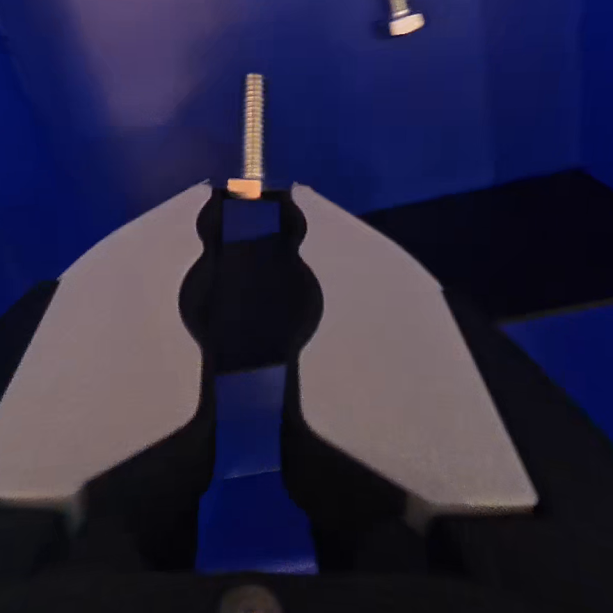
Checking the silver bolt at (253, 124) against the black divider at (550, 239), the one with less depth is the silver bolt.
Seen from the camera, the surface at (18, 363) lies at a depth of 3.0 inches.
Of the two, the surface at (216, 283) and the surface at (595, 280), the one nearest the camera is the surface at (595, 280).
